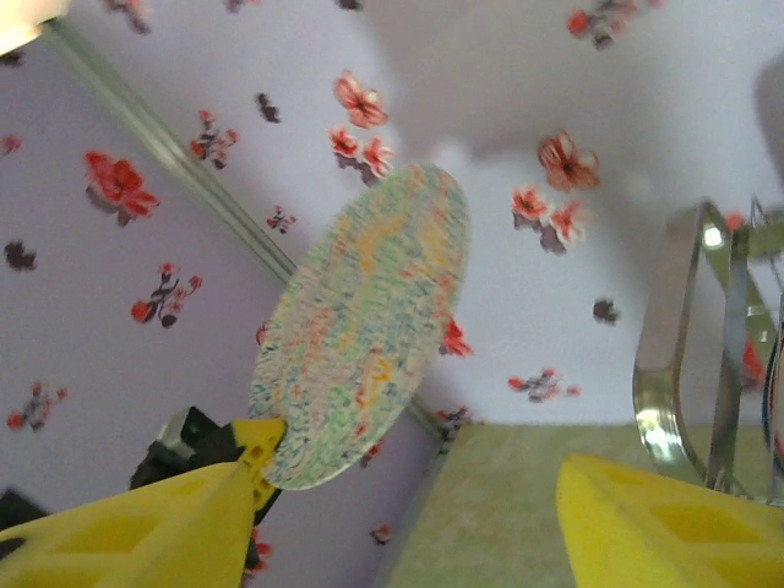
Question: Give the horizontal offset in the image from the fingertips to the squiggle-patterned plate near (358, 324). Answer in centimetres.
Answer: left by 2.8

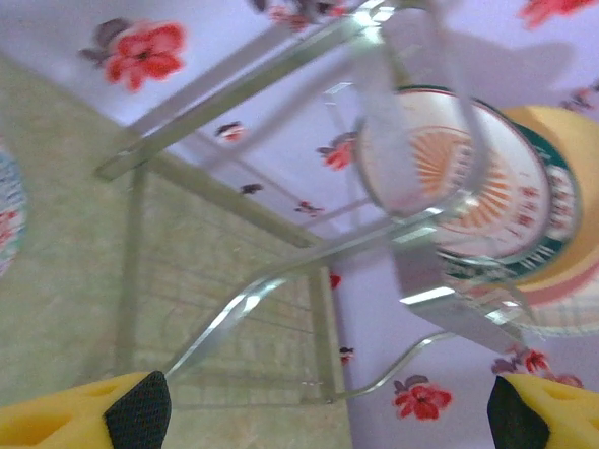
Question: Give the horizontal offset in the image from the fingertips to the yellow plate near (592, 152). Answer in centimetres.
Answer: right by 24.7

